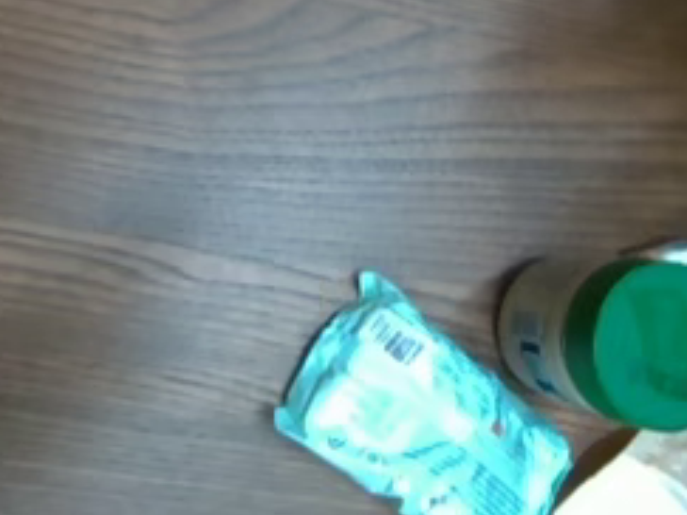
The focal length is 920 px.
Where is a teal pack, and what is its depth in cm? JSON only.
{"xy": [397, 408], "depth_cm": 39.0}
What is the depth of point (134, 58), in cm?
40.7
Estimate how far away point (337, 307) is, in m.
0.413
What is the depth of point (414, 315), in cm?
40.2
